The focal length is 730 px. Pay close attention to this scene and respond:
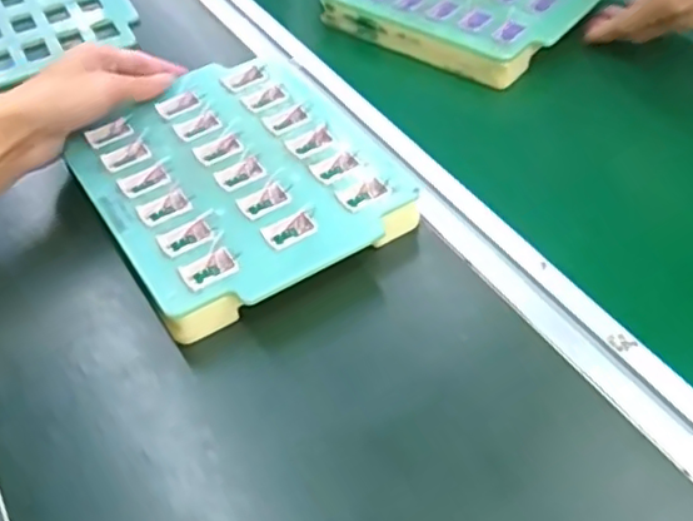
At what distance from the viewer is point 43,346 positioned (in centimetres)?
43.6

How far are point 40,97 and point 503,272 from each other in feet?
1.028

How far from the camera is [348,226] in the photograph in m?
0.445

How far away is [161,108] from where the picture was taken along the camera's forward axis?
53.2 cm

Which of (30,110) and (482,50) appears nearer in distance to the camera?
(30,110)

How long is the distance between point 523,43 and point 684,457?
36.0 cm

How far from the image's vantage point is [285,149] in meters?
0.497

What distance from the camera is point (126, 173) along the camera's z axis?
0.486 meters

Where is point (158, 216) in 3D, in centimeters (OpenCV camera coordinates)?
(-12.0, -2.8, 46.2)

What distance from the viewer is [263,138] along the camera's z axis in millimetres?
501

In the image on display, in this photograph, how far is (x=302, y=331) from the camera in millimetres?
437

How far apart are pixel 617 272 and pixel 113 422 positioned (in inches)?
16.66

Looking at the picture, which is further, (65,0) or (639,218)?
(65,0)

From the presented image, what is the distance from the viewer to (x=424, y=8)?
642mm

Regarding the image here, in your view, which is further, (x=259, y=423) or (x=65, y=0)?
(x=65, y=0)

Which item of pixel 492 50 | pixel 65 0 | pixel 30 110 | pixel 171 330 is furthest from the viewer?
pixel 65 0

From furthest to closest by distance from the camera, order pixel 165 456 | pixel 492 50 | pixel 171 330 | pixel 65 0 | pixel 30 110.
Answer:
pixel 65 0, pixel 492 50, pixel 30 110, pixel 171 330, pixel 165 456

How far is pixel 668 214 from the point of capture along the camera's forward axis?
1.964 ft

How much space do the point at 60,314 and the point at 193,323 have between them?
0.099 metres

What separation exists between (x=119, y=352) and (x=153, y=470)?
0.277 ft

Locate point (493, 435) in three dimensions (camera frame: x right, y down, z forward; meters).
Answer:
(0.078, 0.094, 0.391)

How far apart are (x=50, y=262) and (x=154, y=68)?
6.39 inches

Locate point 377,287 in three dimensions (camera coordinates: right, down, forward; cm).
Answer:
(1.9, 1.7, 45.9)
